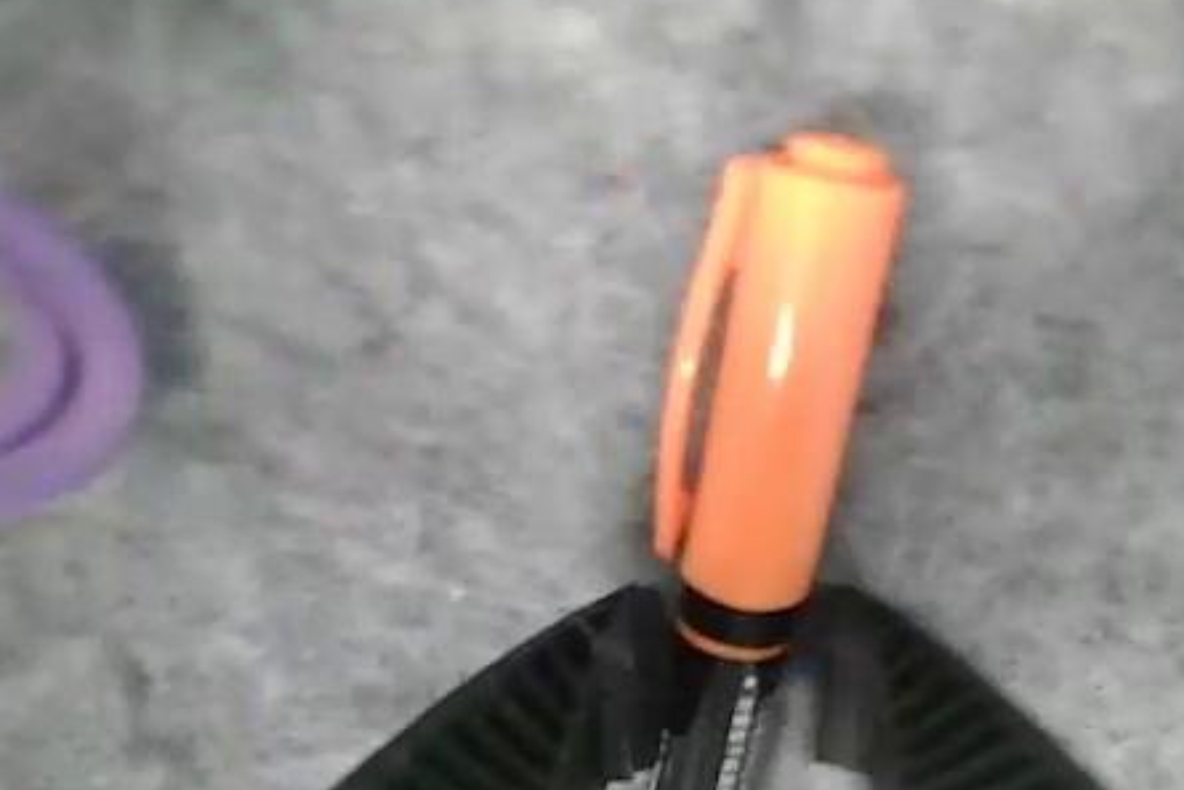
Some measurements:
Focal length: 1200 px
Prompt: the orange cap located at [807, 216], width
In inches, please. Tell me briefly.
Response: The orange cap located at [807, 216] is roughly 0.8 inches across.

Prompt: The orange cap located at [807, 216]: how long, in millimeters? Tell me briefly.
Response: Physically, the orange cap located at [807, 216] is about 54 millimeters in length.

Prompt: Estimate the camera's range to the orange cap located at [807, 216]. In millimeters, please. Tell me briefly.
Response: From the viewpoint of this photo, the orange cap located at [807, 216] is 115 millimeters away.

